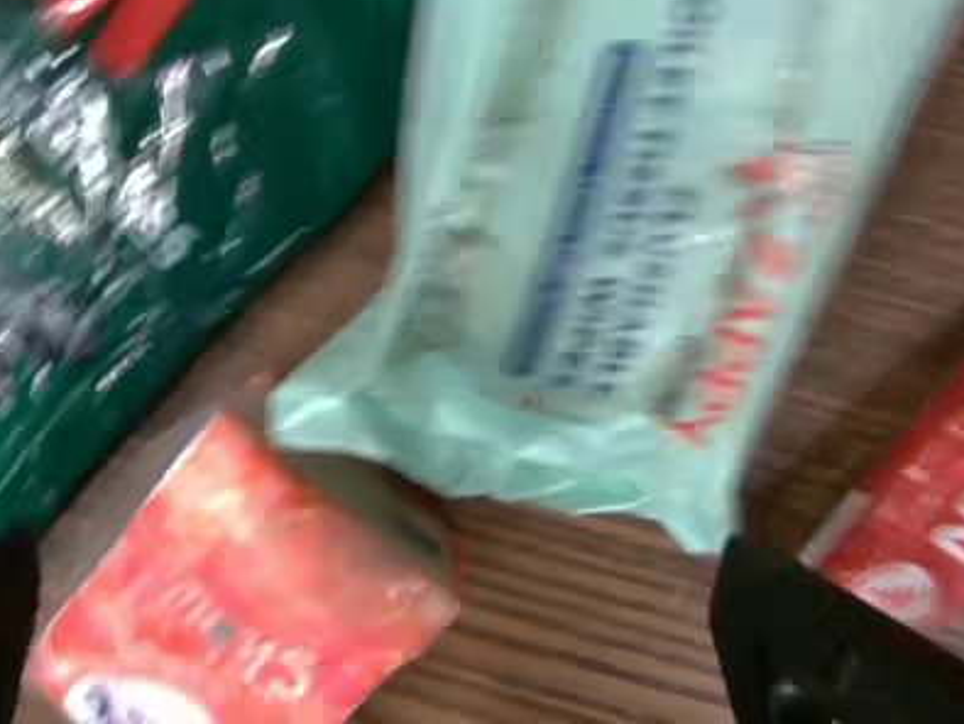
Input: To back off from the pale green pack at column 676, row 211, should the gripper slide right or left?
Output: left
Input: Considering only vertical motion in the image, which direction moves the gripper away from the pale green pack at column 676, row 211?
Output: down
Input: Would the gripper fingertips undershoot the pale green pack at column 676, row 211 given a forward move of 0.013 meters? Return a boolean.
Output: True
